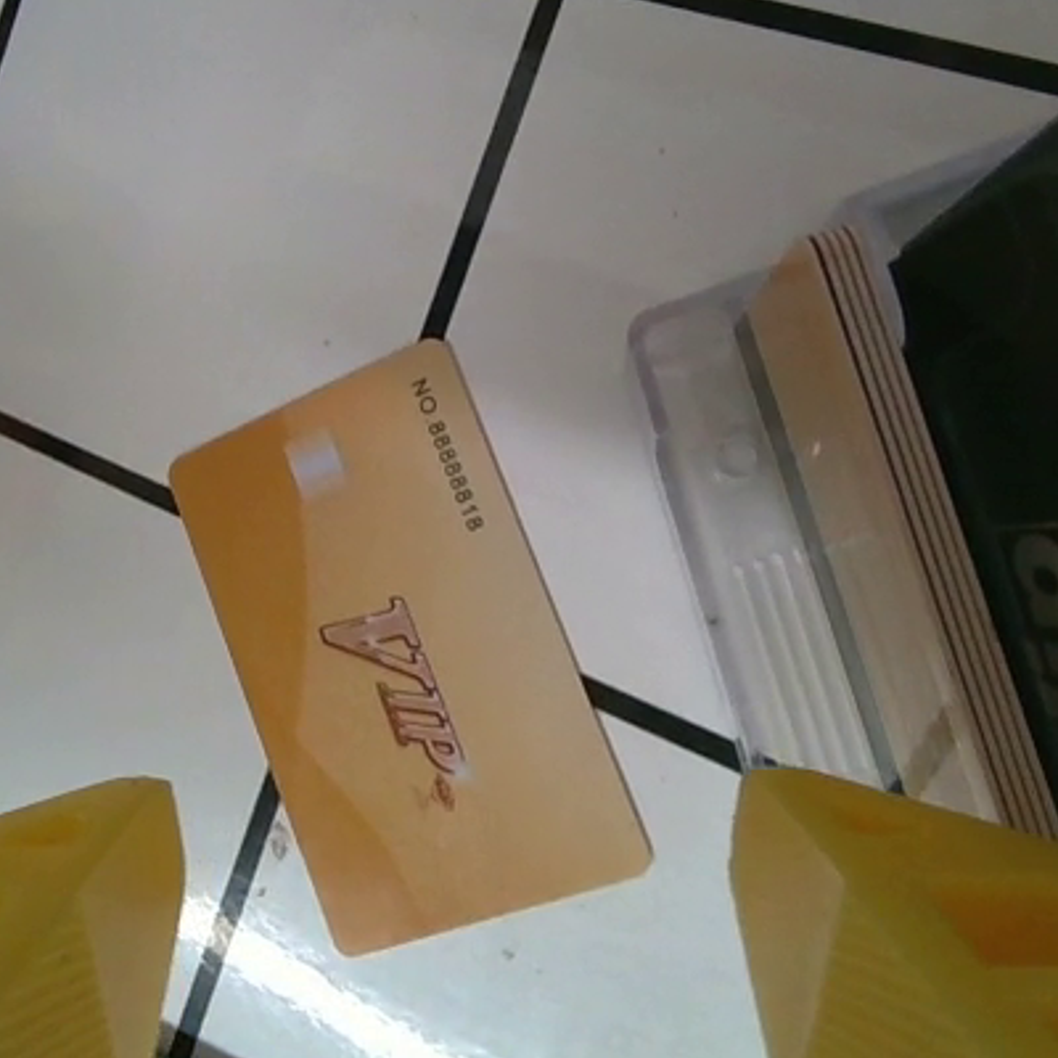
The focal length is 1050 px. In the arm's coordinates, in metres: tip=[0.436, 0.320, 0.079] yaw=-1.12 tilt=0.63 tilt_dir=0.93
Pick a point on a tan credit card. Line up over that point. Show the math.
Tan credit card: pixel (437, 747)
Where the gripper would land: (593, 709)
Error right in the image ≈ -0.024 m
Error up in the image ≈ -0.006 m
Image right, in the arm's axes = (cos(yaw), sin(yaw)) = (cos(-1.12), sin(-1.12)) = (0.436, -0.900)
Image up, in the arm's axes = (-sin(yaw), cos(yaw)) = (0.900, 0.436)
Move = error right × image right + error up × image up = -0.024 × (0.436, -0.900) + (-0.006) × (0.900, 0.436) = (-0.016, 0.019) m
Target = tip + move = (0.436, 0.320) + (-0.016, 0.019) = (0.420, 0.339) m
Length of the move = √((-0.016)² + 0.019²) = 0.025 m
Lined up already (within 0.02 m)? 0.025 ≥ 0.02, so no
